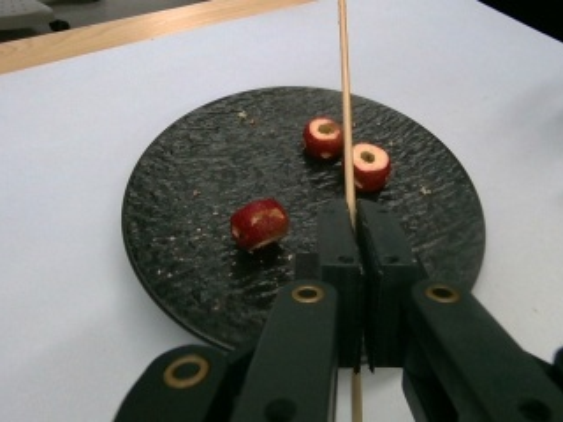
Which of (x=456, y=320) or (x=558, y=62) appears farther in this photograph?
(x=558, y=62)

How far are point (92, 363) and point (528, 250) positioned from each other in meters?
0.254

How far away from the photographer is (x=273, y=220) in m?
0.194

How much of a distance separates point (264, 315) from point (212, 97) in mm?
201

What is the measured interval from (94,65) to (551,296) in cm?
38.3

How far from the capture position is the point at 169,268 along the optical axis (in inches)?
7.65

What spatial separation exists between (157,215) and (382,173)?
0.134 meters

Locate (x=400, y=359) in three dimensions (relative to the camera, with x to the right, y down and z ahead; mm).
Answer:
(25, 31, 78)

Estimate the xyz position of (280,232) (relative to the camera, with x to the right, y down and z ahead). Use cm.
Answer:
(0.0, 1.1, 19.9)

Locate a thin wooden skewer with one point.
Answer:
(345, 97)

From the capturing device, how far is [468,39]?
40.9cm

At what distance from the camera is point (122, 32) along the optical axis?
409mm

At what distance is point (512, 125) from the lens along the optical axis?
0.313 meters

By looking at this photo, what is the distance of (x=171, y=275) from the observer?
19.2cm

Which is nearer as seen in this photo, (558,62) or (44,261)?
(44,261)

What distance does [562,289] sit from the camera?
0.214 meters

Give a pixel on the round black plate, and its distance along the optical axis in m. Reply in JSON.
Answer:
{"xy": [178, 185], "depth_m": 0.233}

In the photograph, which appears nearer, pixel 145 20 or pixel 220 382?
pixel 220 382

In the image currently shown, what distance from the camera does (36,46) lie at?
388mm
